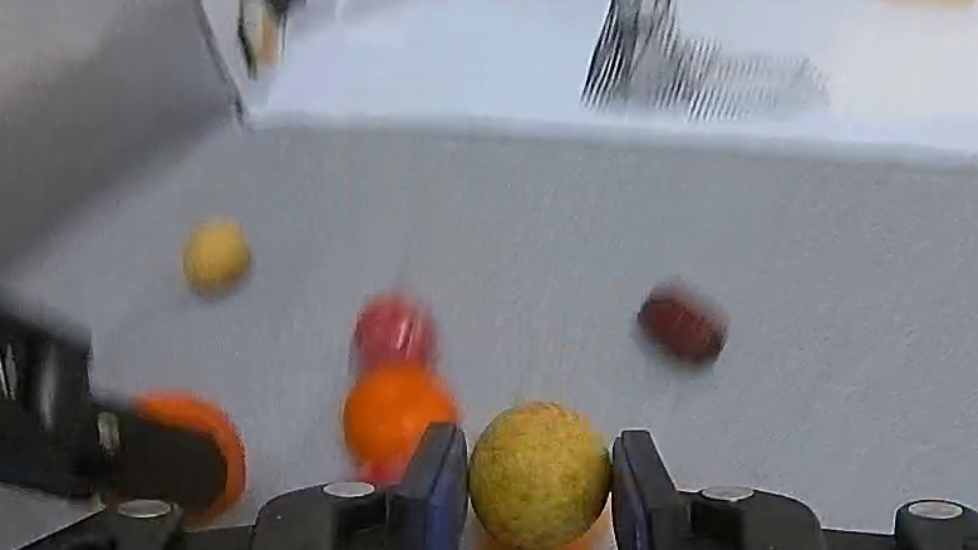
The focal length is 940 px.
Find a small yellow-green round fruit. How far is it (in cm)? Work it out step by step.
Pixel: (539, 472)
Edge pixels: (539, 402), (539, 549)
Apparent size = 549 - 402 = 147 px
Real size ≈ 2.1 cm
Depth = focal length · real size / apparent size = 940 · 2.1 / 147 = 13.4 cm
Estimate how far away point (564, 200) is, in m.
0.403
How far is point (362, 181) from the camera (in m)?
0.431
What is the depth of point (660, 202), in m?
0.394
